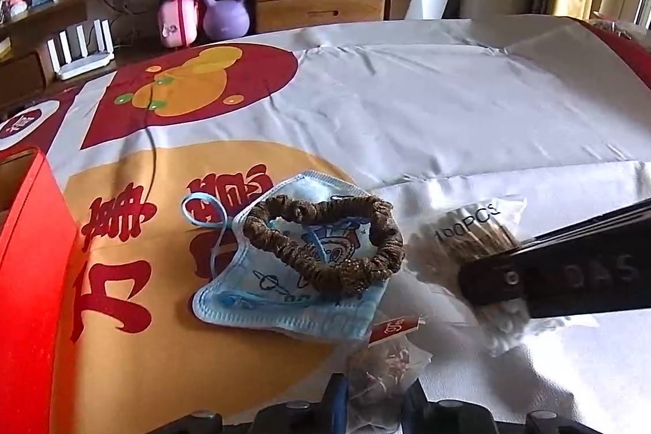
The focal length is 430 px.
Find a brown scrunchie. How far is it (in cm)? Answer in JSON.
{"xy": [353, 276], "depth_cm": 18.6}
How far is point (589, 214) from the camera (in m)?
0.267
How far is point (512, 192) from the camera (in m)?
0.268
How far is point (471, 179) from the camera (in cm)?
26.9
